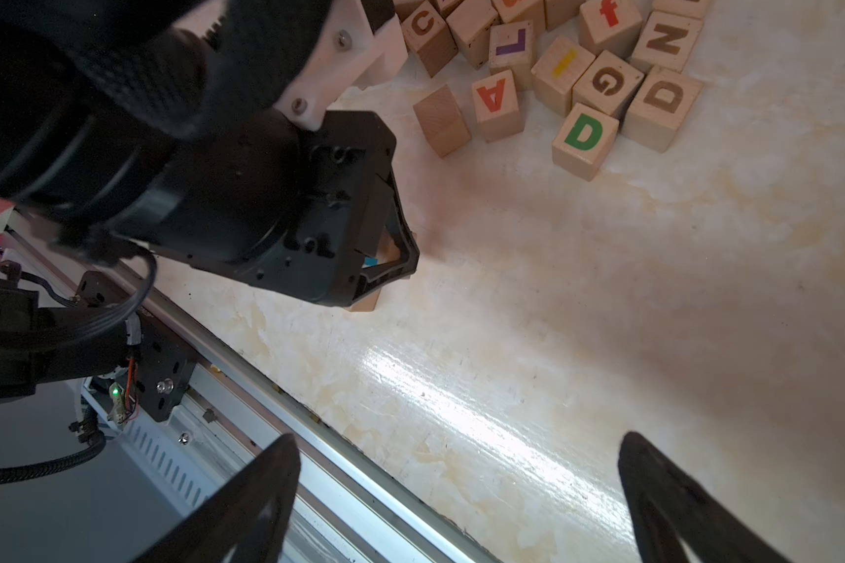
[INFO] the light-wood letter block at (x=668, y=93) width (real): 3 cm
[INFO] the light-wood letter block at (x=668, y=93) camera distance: 19 cm
